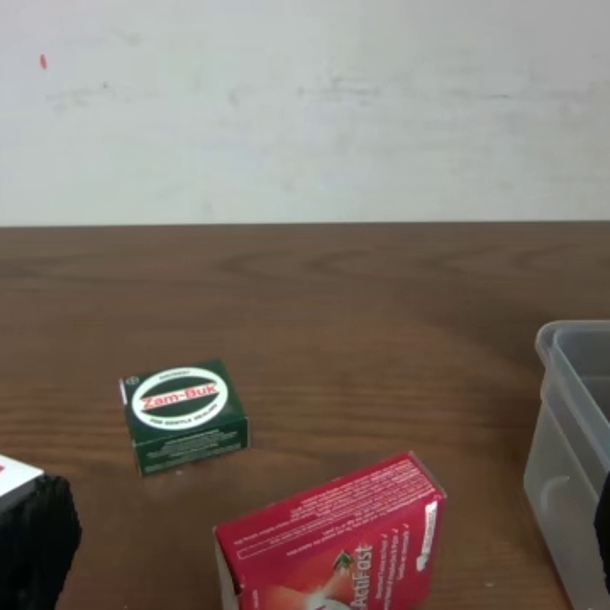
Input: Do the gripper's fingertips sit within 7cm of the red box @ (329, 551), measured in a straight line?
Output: no
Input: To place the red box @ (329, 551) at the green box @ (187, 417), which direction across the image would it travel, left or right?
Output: left
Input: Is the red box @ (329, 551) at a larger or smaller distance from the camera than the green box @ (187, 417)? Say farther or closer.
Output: closer
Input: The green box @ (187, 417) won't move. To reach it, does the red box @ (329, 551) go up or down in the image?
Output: up
